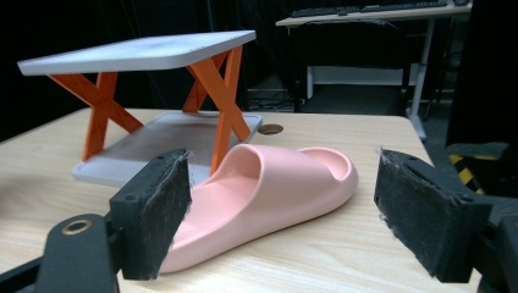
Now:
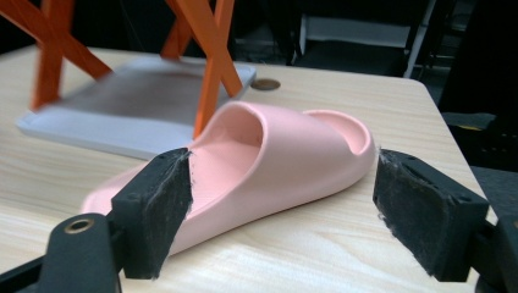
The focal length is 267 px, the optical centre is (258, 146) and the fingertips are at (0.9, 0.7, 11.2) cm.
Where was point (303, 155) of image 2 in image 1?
[294, 182]
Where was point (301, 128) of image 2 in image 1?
[292, 162]
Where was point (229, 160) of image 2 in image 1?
[238, 191]
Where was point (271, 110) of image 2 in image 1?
[269, 149]
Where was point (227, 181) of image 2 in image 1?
[236, 205]
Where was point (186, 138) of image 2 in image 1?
[204, 176]
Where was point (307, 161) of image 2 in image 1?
[297, 187]
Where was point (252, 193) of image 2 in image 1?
[255, 214]
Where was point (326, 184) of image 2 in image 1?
[317, 206]
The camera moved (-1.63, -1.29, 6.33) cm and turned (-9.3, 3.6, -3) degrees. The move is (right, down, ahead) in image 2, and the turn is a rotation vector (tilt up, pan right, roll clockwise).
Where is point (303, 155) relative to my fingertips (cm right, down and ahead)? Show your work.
Match in image 1: (294, 182)
Lens distortion: small
Corrected for the turn = (294, 182) rotated by (9.3, -3.6, 3) degrees = (276, 140)
Shift in x = 276 - 303 = -27 px
Pixels from centre = 276 - 258 = 18 px
Depth = (focal length * move right - pixels from centre * move ahead) / shift = (267 * (-1.63) - 18 * 6.33) / (-27) = (-435.21 - 113.94) / (-27) = -549.15 / (-27) = 20.3 cm
Right of the camera = (x - centre x) * depth / focal length = (303 - 258) * 20.3 / 267 = 3.4 cm
Down from the camera = (y - centre y) * depth / focal length = (155 - 146) * 20.3 / 267 = 0.7 cm
Offset = (right, down, depth) - fingertips = (3.4, 0.7, 20.3) - (0.9, 0.7, 11.2) = (2.5, 0.0, 9.1) cm
Between the fingers? no
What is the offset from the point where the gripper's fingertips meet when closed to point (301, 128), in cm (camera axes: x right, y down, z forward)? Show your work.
Match in image 1: (292, 162)
Lens distortion: small
Corrected for the turn = (292, 162) rotated by (9.3, -3.6, 3) degrees = (275, 120)
Shift in x = 275 - 301 = -26 px
Pixels from centre = 275 - 258 = 17 px
Depth = (focal length * move right - pixels from centre * move ahead) / shift = (267 * (-1.63) - 17 * 6.33) / (-26) = (-435.21 - 107.61) / (-26) = -542.82 / (-26) = 20.9 cm
Right of the camera = (x - centre x) * depth / focal length = (301 - 258) * 20.9 / 267 = 3.4 cm
Down from the camera = (y - centre y) * depth / focal length = (128 - 146) * 20.9 / 267 = -1.4 cm
Offset = (right, down, depth) - fingertips = (3.4, -1.4, 20.9) - (0.9, 0.7, 11.2) = (2.5, -2.1, 9.7) cm
Between the fingers? no
